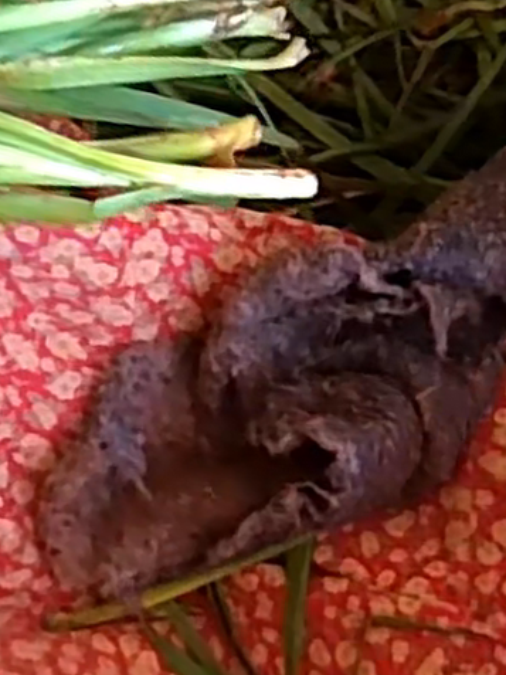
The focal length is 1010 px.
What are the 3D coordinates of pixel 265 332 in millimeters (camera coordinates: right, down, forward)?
(6, -2, 390)

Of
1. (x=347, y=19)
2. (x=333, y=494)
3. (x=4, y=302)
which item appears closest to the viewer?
(x=333, y=494)

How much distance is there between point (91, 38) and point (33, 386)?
0.143 meters

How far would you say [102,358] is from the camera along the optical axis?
40.6 cm

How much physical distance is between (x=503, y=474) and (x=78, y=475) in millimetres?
162

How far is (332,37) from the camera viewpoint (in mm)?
652

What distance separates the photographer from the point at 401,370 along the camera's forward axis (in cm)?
39.3

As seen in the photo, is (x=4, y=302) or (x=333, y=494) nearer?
(x=333, y=494)

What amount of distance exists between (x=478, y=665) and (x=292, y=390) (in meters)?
0.125

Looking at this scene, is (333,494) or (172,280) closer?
(333,494)

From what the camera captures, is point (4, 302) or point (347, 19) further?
point (347, 19)

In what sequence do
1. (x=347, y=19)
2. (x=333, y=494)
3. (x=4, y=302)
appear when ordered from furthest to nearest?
(x=347, y=19) > (x=4, y=302) > (x=333, y=494)

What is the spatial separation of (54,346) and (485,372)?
169mm

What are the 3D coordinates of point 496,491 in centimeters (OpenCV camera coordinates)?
(9.6, 6.0, 38.9)

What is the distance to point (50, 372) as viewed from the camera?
1.284 ft

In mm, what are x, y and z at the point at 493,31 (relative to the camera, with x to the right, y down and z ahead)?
(157, -198, 652)

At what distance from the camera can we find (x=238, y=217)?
431 millimetres

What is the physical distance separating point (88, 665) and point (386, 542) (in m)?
0.125

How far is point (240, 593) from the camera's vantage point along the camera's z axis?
1.368ft

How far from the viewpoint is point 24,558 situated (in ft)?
1.290

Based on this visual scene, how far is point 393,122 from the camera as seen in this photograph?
0.669 metres

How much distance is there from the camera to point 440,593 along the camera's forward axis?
0.394 metres

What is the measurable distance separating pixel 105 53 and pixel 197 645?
0.235 metres
